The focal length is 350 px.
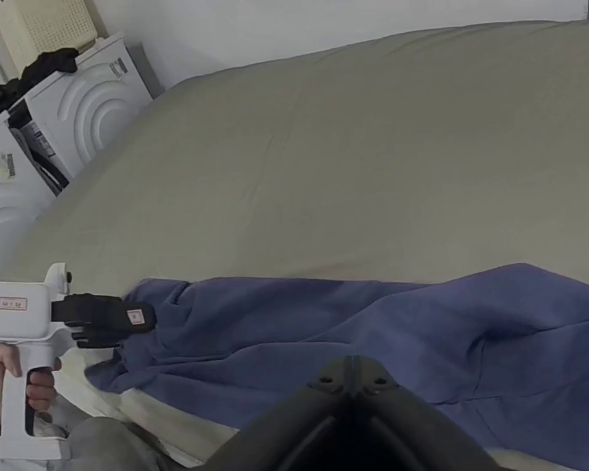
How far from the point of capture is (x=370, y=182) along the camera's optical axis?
0.480m

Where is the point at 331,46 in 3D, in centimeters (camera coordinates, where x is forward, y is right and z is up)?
(115.5, 11.8, 68.7)

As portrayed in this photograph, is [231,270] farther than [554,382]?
Yes

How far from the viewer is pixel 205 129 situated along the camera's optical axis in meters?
0.863

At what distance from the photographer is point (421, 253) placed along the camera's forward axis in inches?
14.36

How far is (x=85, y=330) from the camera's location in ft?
1.144

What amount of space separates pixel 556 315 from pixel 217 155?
0.663m

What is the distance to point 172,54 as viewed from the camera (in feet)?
4.688

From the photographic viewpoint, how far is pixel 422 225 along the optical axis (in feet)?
1.279

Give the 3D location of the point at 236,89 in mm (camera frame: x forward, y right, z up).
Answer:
(1028, -193, 445)

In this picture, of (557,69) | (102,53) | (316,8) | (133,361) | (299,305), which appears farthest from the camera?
(102,53)

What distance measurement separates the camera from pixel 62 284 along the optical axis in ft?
1.229

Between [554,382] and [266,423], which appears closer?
[266,423]

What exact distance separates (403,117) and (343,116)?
12.6 cm

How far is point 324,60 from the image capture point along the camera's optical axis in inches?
37.71

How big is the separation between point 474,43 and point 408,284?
2.461 ft

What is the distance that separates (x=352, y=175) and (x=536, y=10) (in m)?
0.953

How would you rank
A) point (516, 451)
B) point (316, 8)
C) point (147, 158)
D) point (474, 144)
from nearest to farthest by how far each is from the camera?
point (516, 451)
point (474, 144)
point (147, 158)
point (316, 8)

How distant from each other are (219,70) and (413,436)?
1580mm

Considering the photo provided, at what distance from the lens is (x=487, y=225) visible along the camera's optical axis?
1.155ft

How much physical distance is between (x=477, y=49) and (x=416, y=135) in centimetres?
42.2

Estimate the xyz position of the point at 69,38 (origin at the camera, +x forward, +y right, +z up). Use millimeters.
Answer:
(1242, -1068, 845)

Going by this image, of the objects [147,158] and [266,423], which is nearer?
[266,423]
